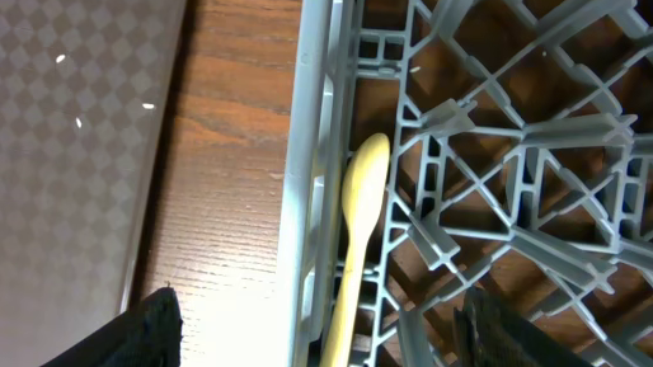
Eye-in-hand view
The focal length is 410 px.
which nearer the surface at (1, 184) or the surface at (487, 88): surface at (487, 88)
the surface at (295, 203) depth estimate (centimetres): 14.6
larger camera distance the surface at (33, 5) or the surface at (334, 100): surface at (33, 5)
